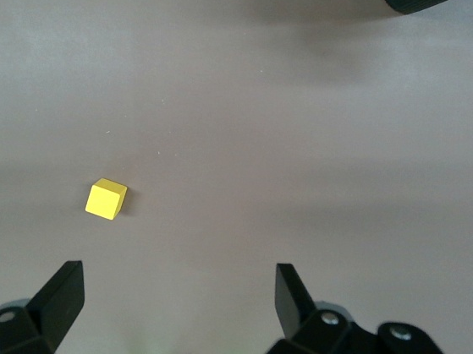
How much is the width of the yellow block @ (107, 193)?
The true width of the yellow block @ (107, 193) is 57 mm.
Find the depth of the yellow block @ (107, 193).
Relative to the camera, the yellow block @ (107, 193) sits at a depth of 544 mm.
